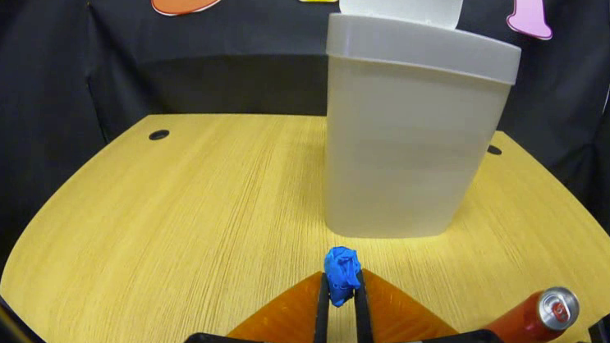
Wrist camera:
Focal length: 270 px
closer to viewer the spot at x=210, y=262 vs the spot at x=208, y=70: The spot at x=210, y=262.
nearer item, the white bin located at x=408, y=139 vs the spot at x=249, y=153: The white bin located at x=408, y=139.
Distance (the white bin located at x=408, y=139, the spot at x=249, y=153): 37.9 centimetres.
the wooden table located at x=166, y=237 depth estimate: 34.2 centimetres.
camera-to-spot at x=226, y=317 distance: 24.4 centimetres.
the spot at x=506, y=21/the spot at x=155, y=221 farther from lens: The spot at x=506, y=21.
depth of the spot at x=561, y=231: 30.7 centimetres.
